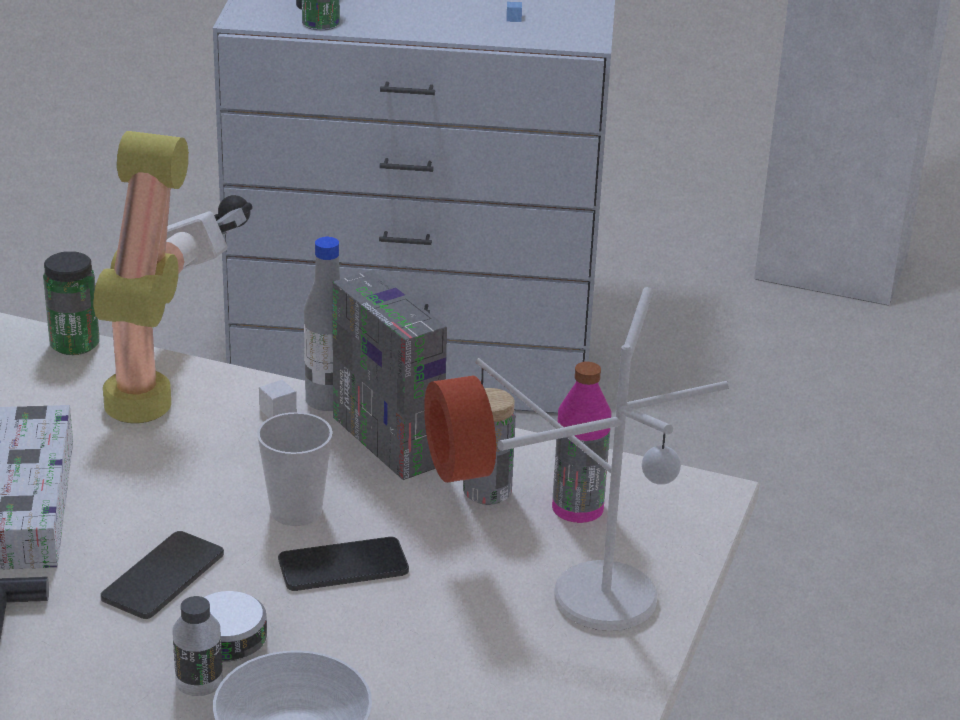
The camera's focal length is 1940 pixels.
What is the Euclidean distance between the ball @ (661, 465) and the jar @ (70, 303), in m?
Answer: approx 0.96 meters
Work out how far the bottle @ (197, 648) is from the phone @ (162, 574). Measure in m.
Answer: It comes to 0.21 meters.
Along the viewing direction, how far away is the spot at pixel (329, 707), in m?
Answer: I'd estimate 2.01 meters.
